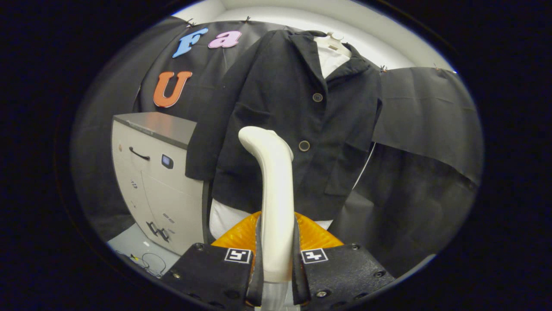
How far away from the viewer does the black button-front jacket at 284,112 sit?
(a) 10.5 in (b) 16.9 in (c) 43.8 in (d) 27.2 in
a
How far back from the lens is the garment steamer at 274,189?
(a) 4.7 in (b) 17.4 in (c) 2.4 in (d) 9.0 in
a
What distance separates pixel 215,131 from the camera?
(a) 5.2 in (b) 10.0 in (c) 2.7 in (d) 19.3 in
b
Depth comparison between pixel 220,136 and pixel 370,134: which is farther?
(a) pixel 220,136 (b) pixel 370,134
b
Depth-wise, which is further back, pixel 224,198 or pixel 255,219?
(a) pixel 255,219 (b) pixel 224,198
b
